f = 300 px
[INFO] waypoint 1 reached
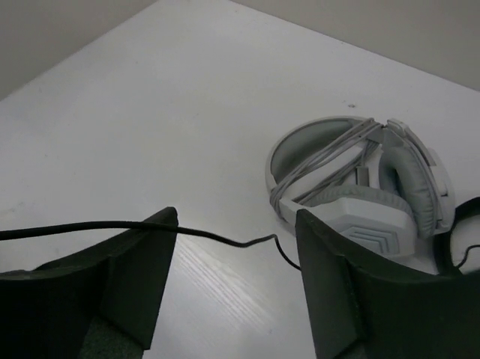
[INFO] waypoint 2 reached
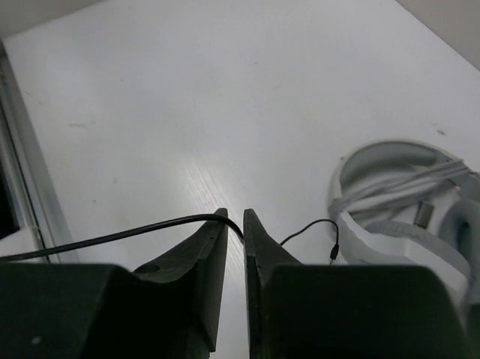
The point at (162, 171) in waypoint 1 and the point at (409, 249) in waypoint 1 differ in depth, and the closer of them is the point at (409, 249) in waypoint 1.
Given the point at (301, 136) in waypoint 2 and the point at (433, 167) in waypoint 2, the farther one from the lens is the point at (301, 136) in waypoint 2.
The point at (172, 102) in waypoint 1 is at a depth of 536 mm.
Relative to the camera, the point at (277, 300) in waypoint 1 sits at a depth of 344 mm.
